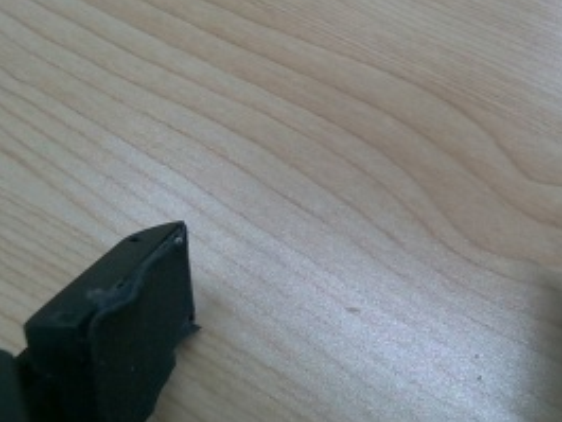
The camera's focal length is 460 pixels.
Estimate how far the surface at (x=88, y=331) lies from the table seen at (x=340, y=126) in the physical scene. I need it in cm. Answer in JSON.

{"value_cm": 8.6}

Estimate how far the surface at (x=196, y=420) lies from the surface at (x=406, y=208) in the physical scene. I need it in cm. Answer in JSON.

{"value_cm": 6.7}

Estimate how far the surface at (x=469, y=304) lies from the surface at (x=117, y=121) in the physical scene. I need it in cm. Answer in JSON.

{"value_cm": 10.5}

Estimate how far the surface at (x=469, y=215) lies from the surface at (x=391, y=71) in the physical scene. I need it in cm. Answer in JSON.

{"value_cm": 5.1}

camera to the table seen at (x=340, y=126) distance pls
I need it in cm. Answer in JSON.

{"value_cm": 12.7}

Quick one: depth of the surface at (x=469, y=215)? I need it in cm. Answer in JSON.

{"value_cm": 11.0}

